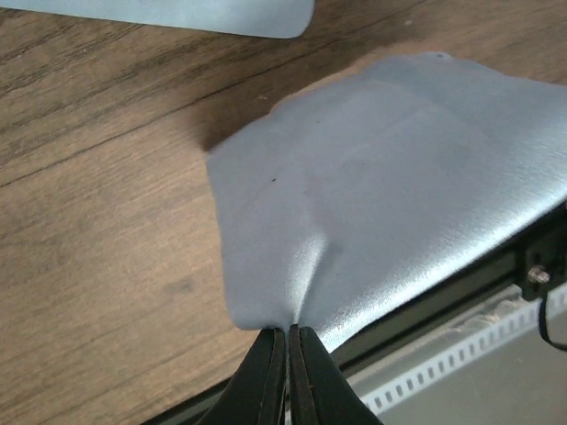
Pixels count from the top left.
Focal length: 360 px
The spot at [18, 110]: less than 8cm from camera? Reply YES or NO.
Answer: NO.
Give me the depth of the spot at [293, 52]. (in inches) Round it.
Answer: 7in from the camera.
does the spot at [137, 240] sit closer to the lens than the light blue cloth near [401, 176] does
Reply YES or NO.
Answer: NO.
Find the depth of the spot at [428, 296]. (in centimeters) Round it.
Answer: Depth: 28cm.
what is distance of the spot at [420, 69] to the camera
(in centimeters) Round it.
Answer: Depth: 15cm.
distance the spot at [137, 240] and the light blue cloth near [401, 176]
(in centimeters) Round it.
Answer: Around 14cm, point to point.
